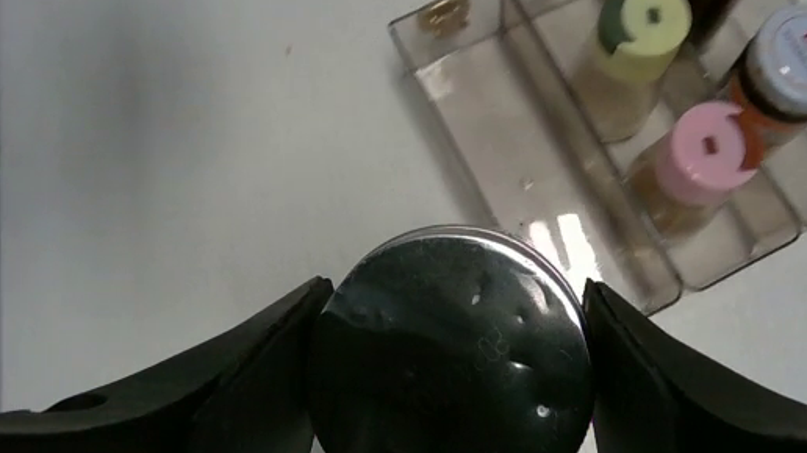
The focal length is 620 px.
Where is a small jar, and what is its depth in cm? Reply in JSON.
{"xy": [643, 25], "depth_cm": 32.3}
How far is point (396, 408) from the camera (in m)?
0.11
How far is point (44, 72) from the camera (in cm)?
43.8
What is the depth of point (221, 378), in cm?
8.6
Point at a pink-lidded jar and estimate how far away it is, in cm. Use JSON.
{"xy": [709, 155], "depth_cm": 30.7}
